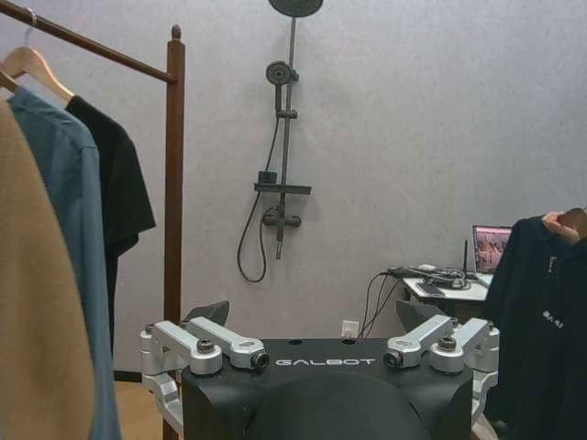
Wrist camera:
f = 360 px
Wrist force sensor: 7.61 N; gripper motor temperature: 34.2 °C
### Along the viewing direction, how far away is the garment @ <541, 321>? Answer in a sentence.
In this image, the depth of the garment @ <541, 321> is roughly 1.00m.

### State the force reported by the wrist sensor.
7.61 N

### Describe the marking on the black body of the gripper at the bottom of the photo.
It has the word GALBOT printed in light capital letters.

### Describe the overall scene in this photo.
A room with a plain grey wall has a dark shower fixture mounted in the middle, with clothes hanging on a wooden rack at the left and a hand holding up a dark garment on a hanger at the right. A black and silver robot gripper is at the bottom, and a small white table with a screen and cables stands in the background.

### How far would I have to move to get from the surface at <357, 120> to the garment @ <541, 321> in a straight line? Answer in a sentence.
The estimated distance from the garment @ <541, 321> to the surface at <357, 120> is 1.20m.

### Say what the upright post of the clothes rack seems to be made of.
Dark brown wood

